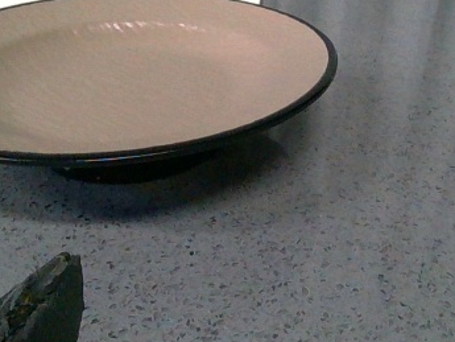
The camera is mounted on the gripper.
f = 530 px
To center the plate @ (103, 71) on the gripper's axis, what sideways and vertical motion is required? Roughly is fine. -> left by 0.09 m / down by 0.05 m
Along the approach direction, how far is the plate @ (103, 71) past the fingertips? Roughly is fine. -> approx. 0.23 m
